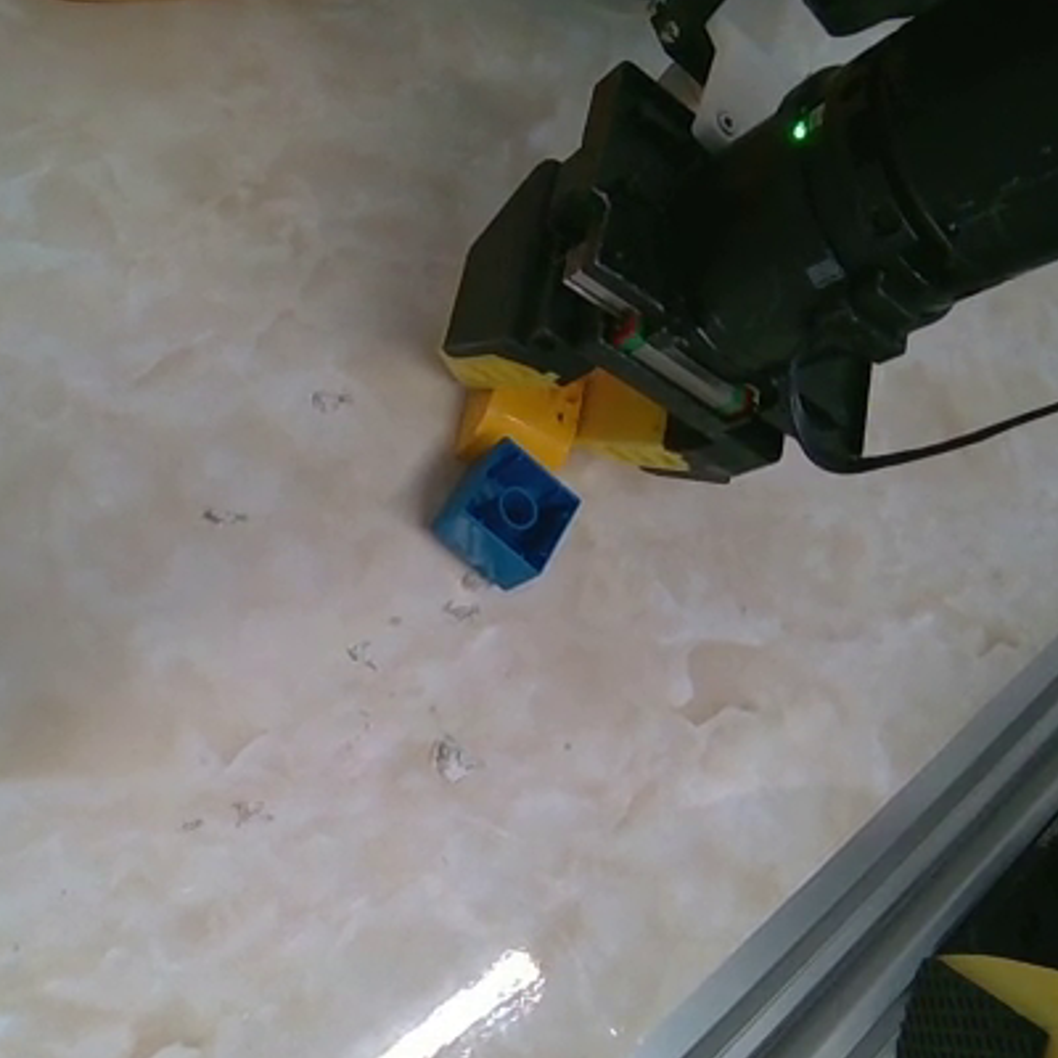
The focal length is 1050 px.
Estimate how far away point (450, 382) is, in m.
0.339
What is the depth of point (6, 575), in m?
0.264
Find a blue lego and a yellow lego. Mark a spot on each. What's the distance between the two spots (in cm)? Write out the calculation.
Blue lego: at (503, 519), depth: about 30.6 cm
Yellow lego: at (540, 416), depth: about 32.7 cm
Gap in the image plane: about 3.7 cm
Depth gap = 32.7 - 30.6 = 2.1 cm
Straight-line distance = sqrt(gap in the image plane^2 + depth gap^2) = sqrt(3.7^2 + 2.1^2) = 4.3 cm
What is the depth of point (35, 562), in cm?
26.8
